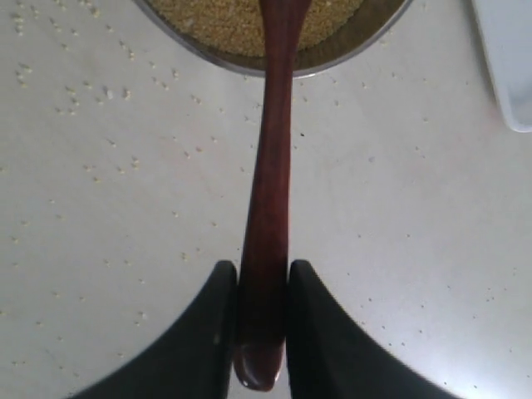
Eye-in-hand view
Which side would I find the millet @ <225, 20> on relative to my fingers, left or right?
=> Easy: left.
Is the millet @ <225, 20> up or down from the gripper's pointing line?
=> You'd move up.
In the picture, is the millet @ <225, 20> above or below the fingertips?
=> In the picture, the millet @ <225, 20> is above the fingertips.
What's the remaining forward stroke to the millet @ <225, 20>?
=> Close to 80 mm.
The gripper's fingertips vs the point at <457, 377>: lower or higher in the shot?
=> In the shot, the gripper's fingertips appear higher than the point at <457, 377>.
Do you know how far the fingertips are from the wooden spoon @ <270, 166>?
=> I'd put it at 37 mm.
